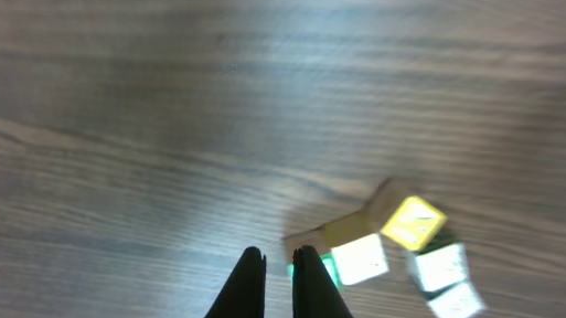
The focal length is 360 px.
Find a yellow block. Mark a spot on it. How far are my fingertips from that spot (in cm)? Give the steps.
Where the fingertips would meet: at (270, 265), depth ≈ 9.5 cm
Yellow block: at (416, 222), depth ≈ 22.3 cm
Ahead = object depth - fingertip depth = 22.3 - 9.5 = 12.8 cm
Right of the fingertips ≈ 9.0 cm
Down from the fingertips ≈ 1.9 cm
Total distance = √(ahead² + right² + down²) = √(12.8² + 9.0² + 1.9²) = 15.8 cm
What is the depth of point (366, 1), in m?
0.214
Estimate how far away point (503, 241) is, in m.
0.272
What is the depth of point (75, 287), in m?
0.245
